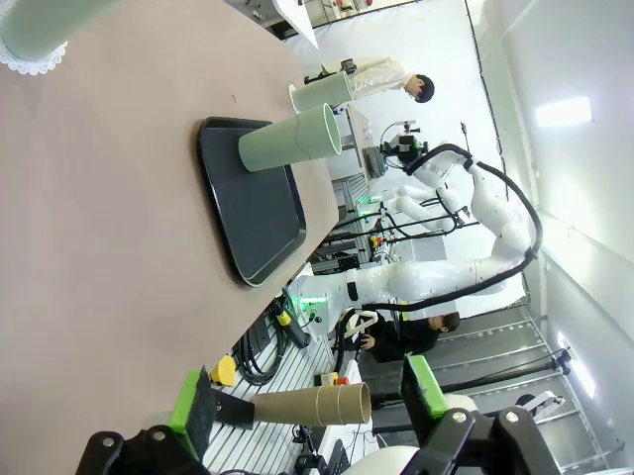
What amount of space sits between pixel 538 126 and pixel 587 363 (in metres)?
2.498

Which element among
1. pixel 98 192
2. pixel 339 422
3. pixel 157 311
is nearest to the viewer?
pixel 98 192

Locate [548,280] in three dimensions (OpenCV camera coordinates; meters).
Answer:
(2.735, 0.411, 3.519)

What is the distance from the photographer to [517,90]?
3.223 m

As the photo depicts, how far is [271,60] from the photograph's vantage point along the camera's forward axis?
862mm

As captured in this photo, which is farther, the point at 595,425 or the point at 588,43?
the point at 595,425

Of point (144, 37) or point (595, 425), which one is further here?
point (595, 425)

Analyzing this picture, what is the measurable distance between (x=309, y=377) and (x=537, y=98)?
348.4 centimetres

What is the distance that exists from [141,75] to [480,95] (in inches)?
125.43

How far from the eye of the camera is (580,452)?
239.3cm

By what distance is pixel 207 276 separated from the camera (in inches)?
17.07

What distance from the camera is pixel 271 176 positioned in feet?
2.309

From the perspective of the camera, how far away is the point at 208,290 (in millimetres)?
428

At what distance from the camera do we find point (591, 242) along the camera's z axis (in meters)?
2.573

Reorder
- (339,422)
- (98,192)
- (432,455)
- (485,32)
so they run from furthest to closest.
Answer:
(485,32) > (339,422) > (98,192) > (432,455)

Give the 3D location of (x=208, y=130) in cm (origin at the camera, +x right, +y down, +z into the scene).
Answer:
(-14.9, -16.6, 49.0)

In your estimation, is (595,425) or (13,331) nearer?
(13,331)

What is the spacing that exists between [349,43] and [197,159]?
2.740 metres

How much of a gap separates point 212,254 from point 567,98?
11.121ft

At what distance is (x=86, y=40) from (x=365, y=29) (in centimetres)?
286.9

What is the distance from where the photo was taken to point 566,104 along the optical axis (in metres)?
2.486

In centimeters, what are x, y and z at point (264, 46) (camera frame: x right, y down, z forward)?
(-12.2, -51.3, 82.7)

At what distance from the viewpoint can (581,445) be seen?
8.027 ft
